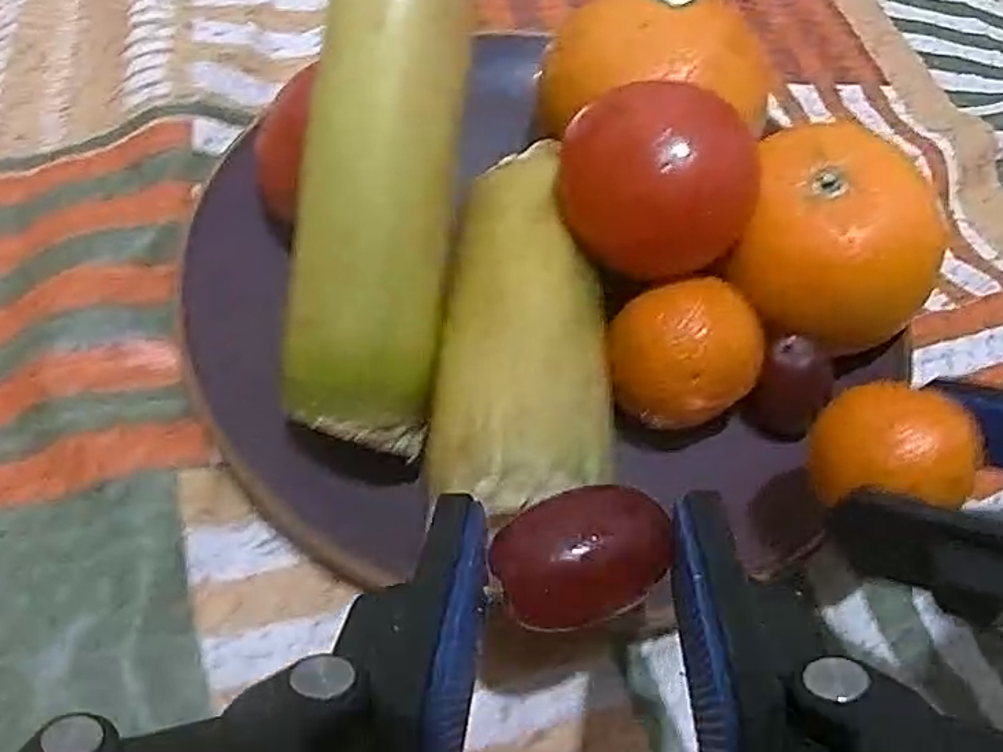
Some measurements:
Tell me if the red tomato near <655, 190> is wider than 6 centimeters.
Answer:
No.
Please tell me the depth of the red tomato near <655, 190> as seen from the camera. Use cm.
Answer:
Depth: 17.8 centimeters.
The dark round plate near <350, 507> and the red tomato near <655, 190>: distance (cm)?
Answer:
Close to 9.3 centimeters.
